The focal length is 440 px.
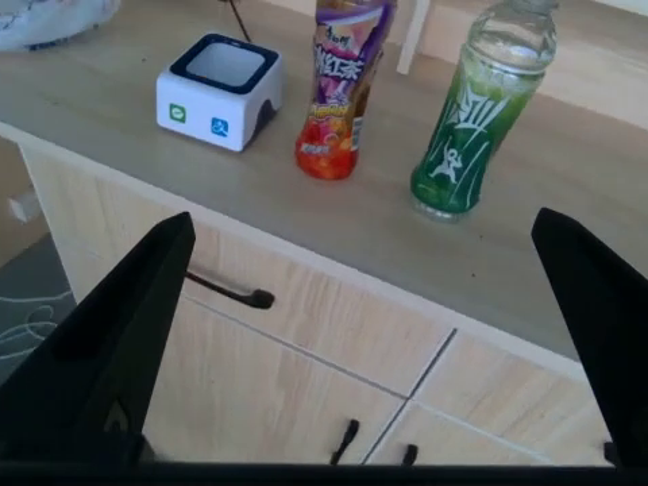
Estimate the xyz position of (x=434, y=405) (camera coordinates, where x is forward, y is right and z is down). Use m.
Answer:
(0.442, 0.111, 0.164)

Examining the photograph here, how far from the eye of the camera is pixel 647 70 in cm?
58.5

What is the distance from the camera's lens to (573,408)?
0.372 meters

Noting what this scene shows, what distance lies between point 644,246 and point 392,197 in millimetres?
277

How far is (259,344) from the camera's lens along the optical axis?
0.495 m

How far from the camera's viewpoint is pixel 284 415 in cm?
61.4

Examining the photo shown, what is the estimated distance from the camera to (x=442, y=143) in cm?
36.9

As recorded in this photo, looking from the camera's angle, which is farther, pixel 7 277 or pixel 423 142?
pixel 7 277

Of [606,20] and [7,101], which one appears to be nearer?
[7,101]

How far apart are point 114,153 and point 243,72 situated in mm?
150

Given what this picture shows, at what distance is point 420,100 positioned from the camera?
23.19 inches

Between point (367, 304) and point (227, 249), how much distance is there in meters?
0.134

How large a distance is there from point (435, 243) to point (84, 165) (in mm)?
338

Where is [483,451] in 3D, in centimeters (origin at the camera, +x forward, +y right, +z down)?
(47.0, 17.2, 22.4)

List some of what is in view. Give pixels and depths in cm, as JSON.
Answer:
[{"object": "green label", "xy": [475, 111], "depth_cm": 33.1}, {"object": "white barcode scanner box", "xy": [218, 92], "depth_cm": 41.1}, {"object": "purple cap", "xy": [339, 89], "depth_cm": 36.8}]

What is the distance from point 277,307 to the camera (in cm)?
42.6

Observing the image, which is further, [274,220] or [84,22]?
[84,22]

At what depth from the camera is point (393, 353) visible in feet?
1.342
